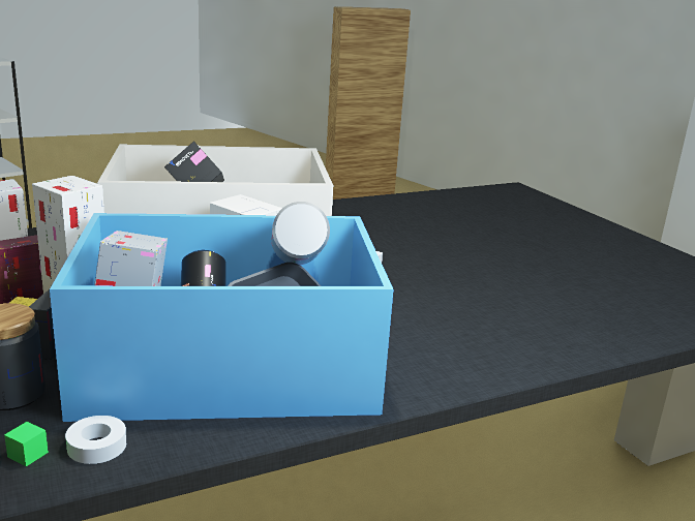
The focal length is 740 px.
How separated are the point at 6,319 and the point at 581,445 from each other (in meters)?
1.72

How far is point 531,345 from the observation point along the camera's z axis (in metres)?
1.10

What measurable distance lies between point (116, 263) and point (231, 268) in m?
0.26

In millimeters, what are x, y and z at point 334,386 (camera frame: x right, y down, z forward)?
(-16, 151, 885)

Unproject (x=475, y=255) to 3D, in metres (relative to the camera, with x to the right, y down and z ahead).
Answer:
(0.249, -0.009, 1.438)

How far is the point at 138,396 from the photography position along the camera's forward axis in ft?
2.81

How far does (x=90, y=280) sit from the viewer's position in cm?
96.3

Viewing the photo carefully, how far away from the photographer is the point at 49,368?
960 millimetres

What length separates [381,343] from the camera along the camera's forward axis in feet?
2.86

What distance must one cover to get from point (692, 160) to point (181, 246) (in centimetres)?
132.5

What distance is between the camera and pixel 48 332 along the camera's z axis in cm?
96.5

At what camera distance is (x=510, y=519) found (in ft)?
5.93

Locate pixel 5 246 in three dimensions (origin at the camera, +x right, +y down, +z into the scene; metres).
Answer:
(-0.515, -0.021, 1.097)

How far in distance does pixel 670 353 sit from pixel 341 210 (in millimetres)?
777

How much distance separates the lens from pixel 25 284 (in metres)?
1.13

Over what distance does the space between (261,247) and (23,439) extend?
42.5 cm

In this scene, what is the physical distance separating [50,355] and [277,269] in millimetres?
326

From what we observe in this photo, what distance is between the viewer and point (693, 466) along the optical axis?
6.735 feet
